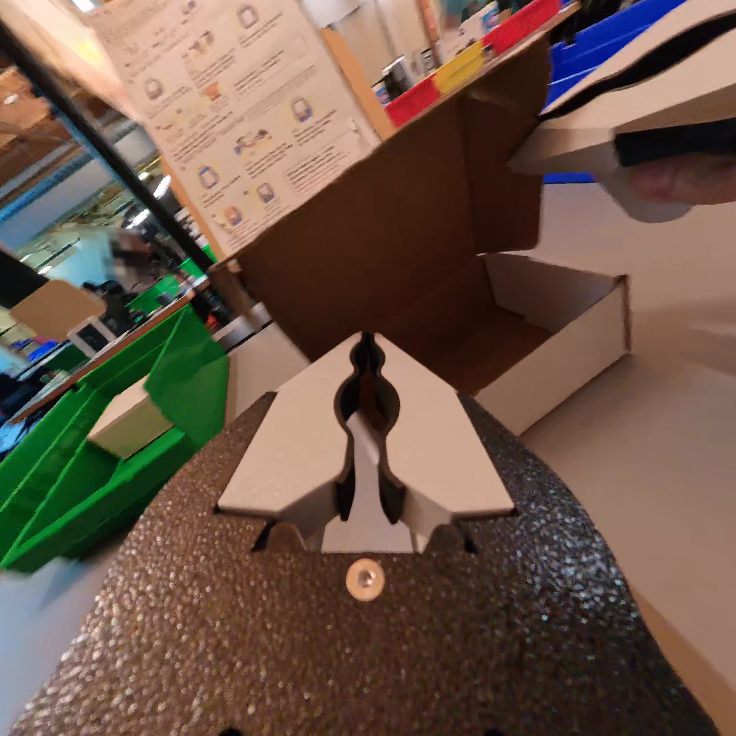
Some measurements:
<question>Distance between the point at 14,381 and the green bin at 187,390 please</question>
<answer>4.696 m</answer>
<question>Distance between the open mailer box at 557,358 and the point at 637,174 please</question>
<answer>0.080 m</answer>
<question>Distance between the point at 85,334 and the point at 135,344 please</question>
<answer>1.639 m</answer>
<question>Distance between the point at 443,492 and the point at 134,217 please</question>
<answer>1.794 m</answer>
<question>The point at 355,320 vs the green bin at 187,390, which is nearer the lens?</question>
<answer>the point at 355,320</answer>
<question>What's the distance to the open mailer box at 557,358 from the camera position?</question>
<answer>0.158 m</answer>
